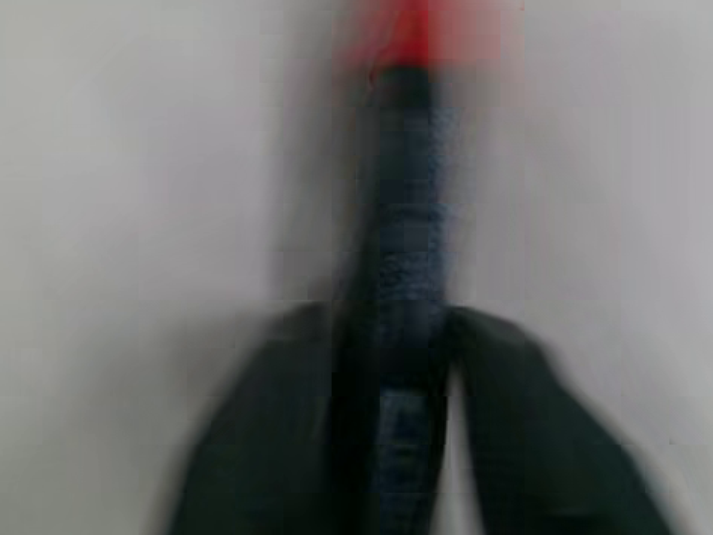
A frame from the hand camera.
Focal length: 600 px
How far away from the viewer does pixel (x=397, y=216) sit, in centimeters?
9.0 cm.
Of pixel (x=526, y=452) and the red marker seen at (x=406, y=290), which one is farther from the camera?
The red marker seen at (x=406, y=290).
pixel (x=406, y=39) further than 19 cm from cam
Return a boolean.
False
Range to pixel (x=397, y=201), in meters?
0.091 m.
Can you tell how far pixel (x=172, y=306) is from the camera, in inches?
4.0 in.
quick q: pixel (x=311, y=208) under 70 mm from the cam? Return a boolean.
False
